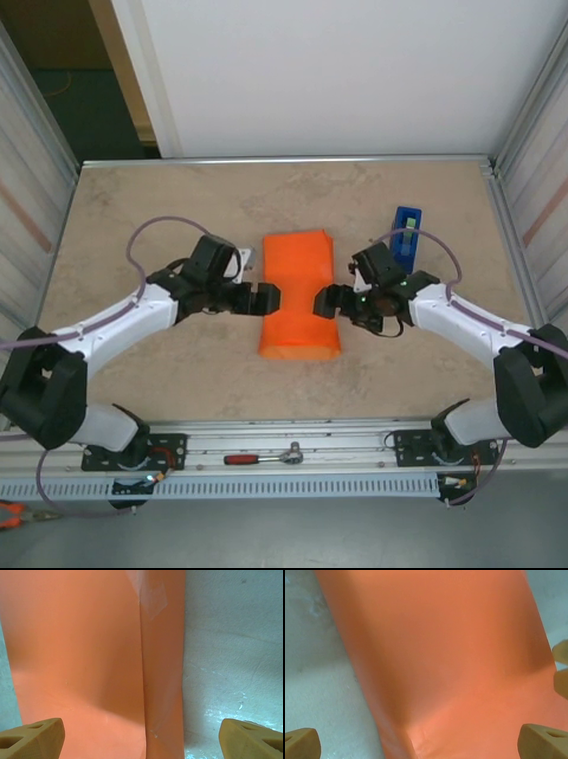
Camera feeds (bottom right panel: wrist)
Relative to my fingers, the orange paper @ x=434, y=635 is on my right.
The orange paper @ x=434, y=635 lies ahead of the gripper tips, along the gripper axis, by 6 centimetres.
